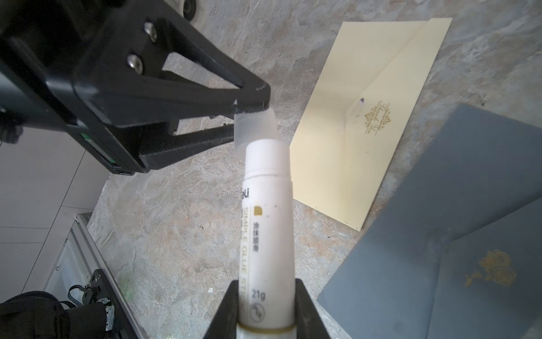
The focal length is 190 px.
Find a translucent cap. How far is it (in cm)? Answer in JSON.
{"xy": [255, 126], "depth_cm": 11.0}
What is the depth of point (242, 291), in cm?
7.5
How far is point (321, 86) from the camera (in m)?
0.244
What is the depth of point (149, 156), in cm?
11.3
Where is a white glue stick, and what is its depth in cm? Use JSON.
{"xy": [266, 260], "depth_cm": 7.4}
